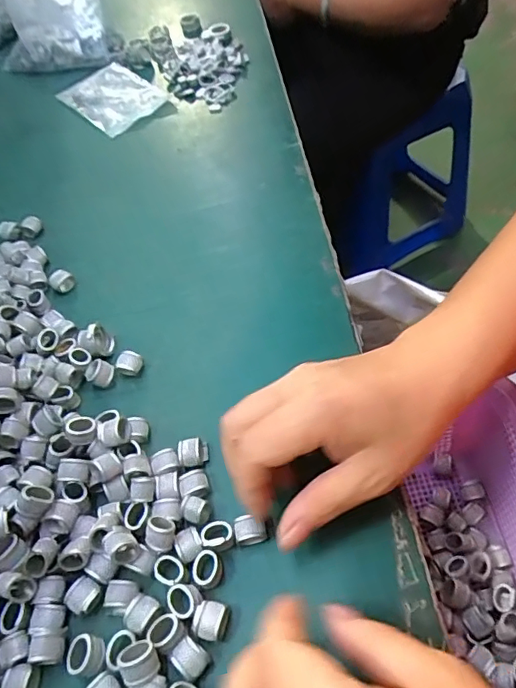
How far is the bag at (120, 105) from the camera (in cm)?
54.8
